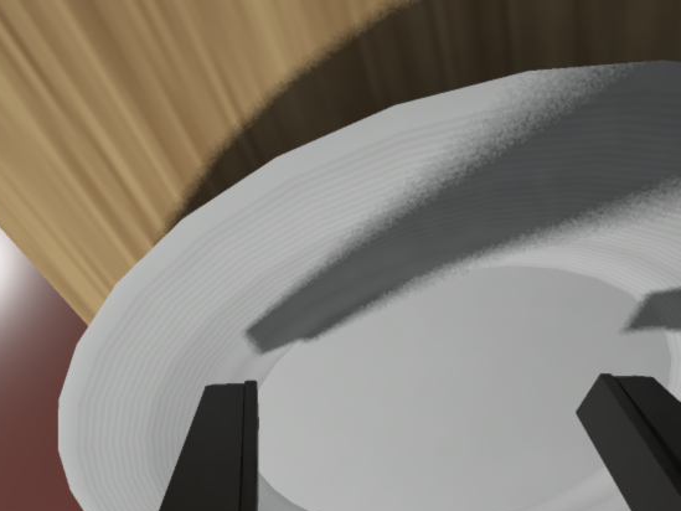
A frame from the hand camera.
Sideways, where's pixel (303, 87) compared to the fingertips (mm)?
left 23 mm
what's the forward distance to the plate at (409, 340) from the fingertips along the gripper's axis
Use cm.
1.3 cm
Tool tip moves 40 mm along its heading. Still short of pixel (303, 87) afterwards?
no
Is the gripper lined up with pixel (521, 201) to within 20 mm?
no
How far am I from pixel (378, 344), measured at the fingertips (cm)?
1.4 cm
